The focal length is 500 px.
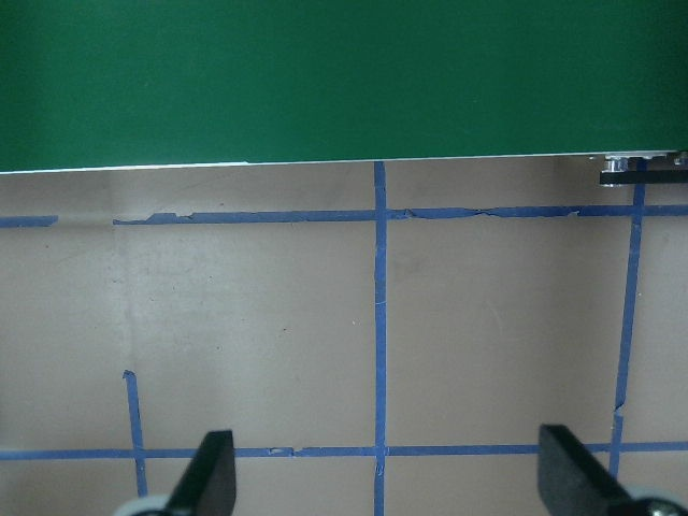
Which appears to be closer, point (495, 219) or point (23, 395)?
point (495, 219)

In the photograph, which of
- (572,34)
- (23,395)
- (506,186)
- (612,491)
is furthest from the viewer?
(23,395)

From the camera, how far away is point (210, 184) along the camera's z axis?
1.517 feet

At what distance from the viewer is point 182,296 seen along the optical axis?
18.99 inches

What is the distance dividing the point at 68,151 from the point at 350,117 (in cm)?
22.0

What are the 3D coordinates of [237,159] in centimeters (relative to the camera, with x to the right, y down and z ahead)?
(-8.4, -7.6, 38.6)

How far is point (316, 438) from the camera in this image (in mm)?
509

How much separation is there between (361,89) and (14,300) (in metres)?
0.39

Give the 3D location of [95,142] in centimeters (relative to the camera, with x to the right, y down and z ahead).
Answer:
(-19.4, -8.9, 38.5)

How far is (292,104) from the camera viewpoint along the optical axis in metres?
0.38

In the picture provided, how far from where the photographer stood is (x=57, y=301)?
484 mm

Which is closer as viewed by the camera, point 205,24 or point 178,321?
point 205,24

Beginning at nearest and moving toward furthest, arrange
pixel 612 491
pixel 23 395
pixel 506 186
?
1. pixel 612 491
2. pixel 506 186
3. pixel 23 395

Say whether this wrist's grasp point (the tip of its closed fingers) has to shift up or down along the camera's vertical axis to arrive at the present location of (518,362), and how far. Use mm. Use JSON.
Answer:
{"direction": "down", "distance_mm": 45}

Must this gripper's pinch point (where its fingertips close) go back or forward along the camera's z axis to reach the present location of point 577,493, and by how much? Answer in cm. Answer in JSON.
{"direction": "back", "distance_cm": 4.1}

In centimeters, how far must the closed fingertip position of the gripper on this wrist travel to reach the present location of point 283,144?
27.3

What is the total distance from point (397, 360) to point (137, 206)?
288 mm

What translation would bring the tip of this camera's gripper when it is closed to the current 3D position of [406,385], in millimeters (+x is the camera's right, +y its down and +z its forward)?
(49, 69, 337)

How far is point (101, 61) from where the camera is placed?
0.38m

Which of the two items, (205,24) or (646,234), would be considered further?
(646,234)

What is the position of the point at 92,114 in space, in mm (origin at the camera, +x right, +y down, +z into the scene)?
(-194, -110, 382)

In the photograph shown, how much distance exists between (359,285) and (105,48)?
0.939 ft

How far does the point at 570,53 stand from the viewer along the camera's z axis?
0.37 m

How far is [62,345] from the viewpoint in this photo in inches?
19.38

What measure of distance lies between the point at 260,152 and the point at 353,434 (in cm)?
29.7

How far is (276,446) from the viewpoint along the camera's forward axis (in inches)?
20.10

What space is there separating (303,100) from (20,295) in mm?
339
